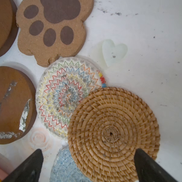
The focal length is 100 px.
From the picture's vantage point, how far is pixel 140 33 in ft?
0.440

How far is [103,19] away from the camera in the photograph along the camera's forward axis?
14.3 cm

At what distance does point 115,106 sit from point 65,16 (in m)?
0.135

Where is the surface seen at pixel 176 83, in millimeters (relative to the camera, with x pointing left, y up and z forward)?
(-100, 7, 123)

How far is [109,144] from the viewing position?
12.0cm

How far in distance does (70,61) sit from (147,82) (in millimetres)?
103

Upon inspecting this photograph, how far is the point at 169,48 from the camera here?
127mm

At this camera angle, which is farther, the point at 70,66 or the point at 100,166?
the point at 70,66

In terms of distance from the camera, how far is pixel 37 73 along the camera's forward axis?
0.507ft

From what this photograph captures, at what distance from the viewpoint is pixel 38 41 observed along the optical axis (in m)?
0.152

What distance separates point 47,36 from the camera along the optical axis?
0.150 m

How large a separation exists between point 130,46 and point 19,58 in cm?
16.7

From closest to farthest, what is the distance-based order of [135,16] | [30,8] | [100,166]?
1. [100,166]
2. [135,16]
3. [30,8]

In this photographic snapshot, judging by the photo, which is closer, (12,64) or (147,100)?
(147,100)

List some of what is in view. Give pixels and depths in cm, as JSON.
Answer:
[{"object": "rattan coaster", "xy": [113, 133], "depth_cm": 12.1}]

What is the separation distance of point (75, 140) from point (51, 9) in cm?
17.5

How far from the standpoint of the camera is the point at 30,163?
70 mm

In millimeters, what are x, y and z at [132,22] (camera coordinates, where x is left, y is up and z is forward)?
(-53, 82, 137)
